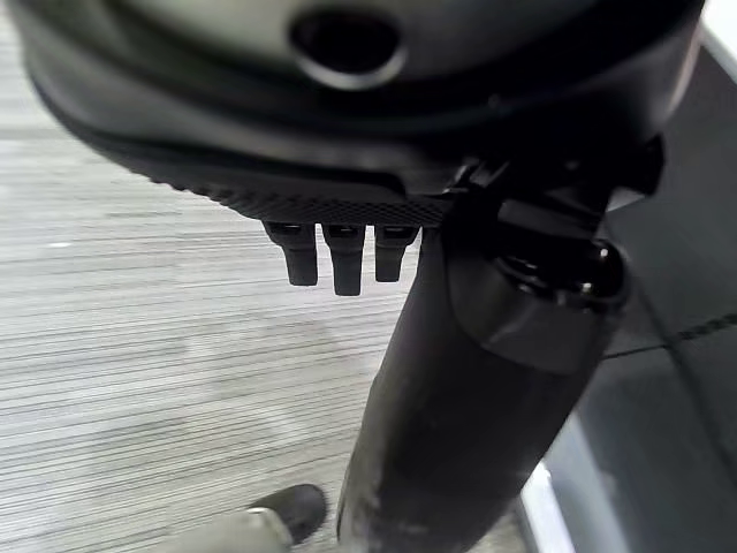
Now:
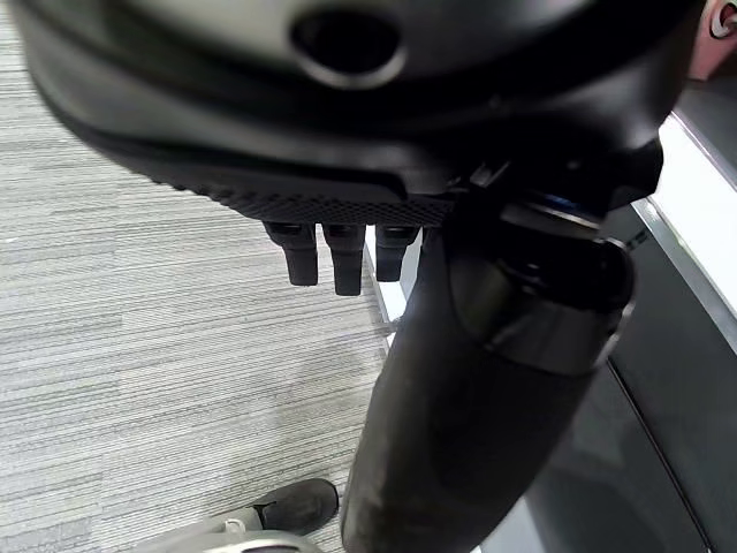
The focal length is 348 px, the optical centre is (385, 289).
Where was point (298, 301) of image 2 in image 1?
[366, 339]
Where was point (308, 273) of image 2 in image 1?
on the gripper
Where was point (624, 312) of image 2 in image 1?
on the gripper
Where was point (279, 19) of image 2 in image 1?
on the gripper
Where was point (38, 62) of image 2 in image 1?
on the gripper
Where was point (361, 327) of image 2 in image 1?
hidden
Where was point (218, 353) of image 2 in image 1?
[282, 398]
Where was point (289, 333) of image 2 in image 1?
[358, 376]
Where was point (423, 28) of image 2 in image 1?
on the gripper
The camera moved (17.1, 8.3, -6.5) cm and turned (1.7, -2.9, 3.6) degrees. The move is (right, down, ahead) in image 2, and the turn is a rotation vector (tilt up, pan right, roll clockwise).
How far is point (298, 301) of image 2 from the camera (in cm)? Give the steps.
Same point in image 1: (366, 339)
Lens distortion: small
Without the rotation = (366, 339) rotated by (-1.7, 2.9, -3.6) degrees = (387, 350)
Parallax in x = 387 − 298 = 89 px
Pixels from centre = 387 − 385 = 2 px
Depth = (focal length × move right − pixels from centre × move ahead) / parallax = (348 × 17.1 − 2 × (-6.5)) / 89 = (5950.8 − (-13)) / 89 = 5963.8 / 89 = 67.0 cm
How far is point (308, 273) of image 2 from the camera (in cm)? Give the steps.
Same point in image 1: it moves with the camera, so can't triangulate
Depth ≈ 14.9 cm
